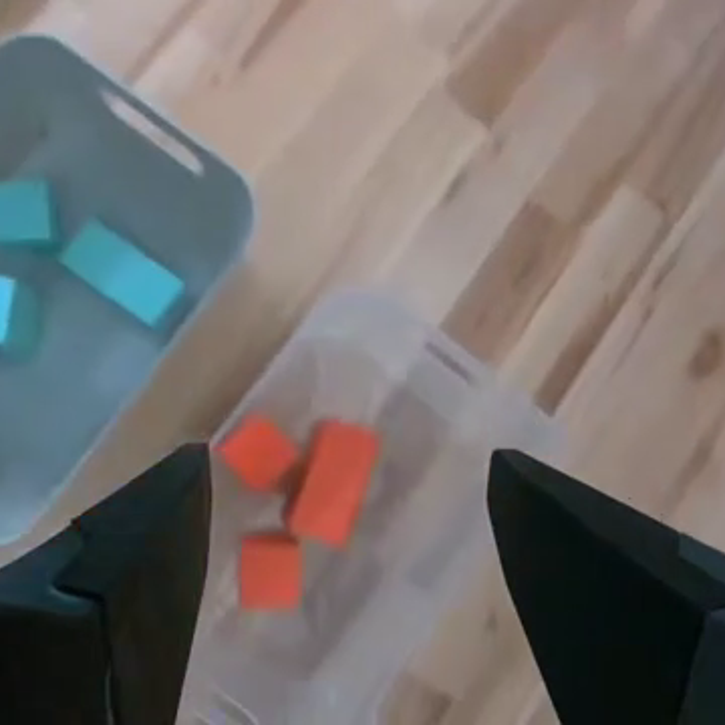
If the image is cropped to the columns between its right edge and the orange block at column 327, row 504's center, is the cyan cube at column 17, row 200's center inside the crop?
no
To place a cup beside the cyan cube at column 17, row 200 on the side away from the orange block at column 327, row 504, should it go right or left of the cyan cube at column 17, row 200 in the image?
left
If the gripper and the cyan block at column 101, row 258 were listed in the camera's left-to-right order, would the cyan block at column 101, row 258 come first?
yes
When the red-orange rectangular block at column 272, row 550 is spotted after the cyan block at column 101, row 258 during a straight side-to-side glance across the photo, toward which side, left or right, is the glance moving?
right
